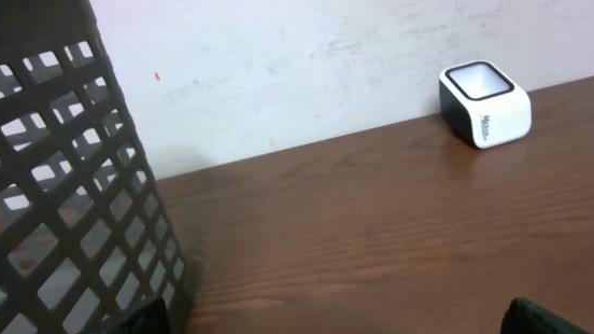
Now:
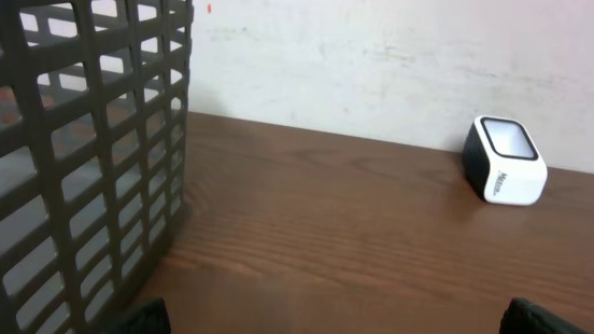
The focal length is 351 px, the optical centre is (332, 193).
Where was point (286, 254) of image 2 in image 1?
[300, 274]
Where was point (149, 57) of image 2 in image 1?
[88, 150]
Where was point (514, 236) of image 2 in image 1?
[518, 172]
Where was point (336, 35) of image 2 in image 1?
[278, 51]
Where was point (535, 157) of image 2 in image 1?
[511, 88]
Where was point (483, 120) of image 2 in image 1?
[448, 72]
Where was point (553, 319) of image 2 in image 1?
on the gripper
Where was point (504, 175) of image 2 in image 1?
[486, 117]
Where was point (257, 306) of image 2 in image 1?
[285, 333]
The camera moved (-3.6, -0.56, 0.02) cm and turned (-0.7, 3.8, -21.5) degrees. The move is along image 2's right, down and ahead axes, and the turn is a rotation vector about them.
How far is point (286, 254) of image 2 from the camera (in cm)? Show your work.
Same point in image 1: (300, 274)
Lens distortion: small
Corrected for the turn = (300, 274) rotated by (0.7, -3.8, 21.5) degrees = (250, 249)
Parallax in x = 250 - 286 = -36 px
Pixels from centre = 250 - 332 = -82 px
Depth = (focal length · move right - pixels from centre · move ahead) / parallax = (351 · (-3.6) - (-82) · 0.02) / (-36) = (-1263.6 - (-1.64)) / (-36) = -1261.96 / (-36) = 35.1 cm
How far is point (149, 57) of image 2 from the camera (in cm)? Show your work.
Same point in image 1: (88, 150)
Lens distortion: small
Corrected for the turn = (88, 150) rotated by (0.7, -3.8, 21.5) degrees = (87, 48)
Parallax in x = 87 - 149 = -62 px
Pixels from centre = 87 - 332 = -245 px
Depth = (focal length · move right - pixels from centre · move ahead) / parallax = (351 · (-3.6) - (-245) · 0.02) / (-62) = (-1263.6 - (-4.9)) / (-62) = -1258.7 / (-62) = 20.3 cm
